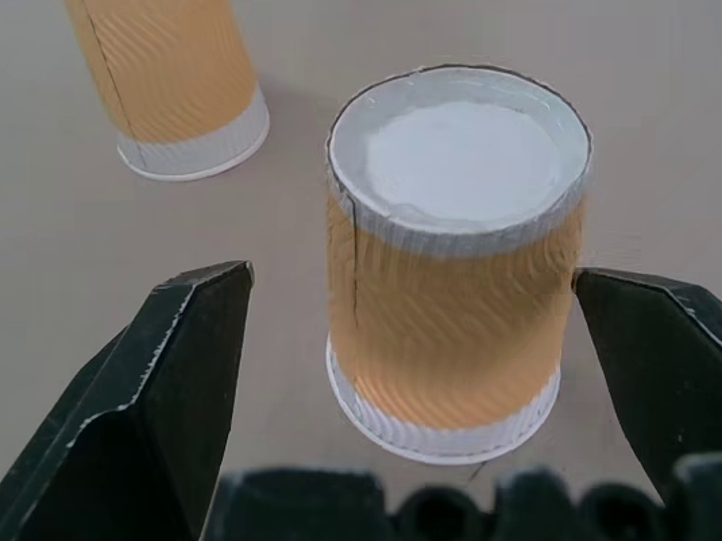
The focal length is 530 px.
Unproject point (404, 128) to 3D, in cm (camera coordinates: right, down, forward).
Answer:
(0.9, -3.0, 11.1)

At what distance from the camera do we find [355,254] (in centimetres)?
10.5

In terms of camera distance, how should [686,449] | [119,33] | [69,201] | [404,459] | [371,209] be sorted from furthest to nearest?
[69,201] → [119,33] → [404,459] → [371,209] → [686,449]

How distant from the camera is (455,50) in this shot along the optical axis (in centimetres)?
30.0

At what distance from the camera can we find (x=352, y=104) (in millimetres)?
112

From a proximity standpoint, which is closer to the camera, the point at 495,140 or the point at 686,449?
the point at 686,449

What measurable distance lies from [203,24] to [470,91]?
0.414ft

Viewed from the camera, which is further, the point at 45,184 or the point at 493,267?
the point at 45,184

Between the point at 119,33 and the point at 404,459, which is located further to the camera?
the point at 119,33

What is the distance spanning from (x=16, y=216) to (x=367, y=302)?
7.47 inches

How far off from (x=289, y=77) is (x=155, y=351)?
251 mm

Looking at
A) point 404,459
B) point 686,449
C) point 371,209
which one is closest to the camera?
point 686,449

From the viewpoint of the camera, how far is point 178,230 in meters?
0.22

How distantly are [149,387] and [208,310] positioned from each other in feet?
0.06

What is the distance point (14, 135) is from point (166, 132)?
0.11 metres

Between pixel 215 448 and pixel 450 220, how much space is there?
0.05 metres

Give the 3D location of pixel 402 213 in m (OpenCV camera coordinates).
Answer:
(0.007, -0.010, 0.095)

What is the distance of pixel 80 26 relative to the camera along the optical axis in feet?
0.62

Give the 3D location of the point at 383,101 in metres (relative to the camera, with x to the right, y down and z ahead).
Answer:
(0.005, -0.036, 0.114)

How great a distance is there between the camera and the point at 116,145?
25.5 centimetres

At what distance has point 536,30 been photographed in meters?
0.31

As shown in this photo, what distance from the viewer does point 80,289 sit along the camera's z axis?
7.85 inches

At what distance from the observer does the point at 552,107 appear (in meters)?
0.11
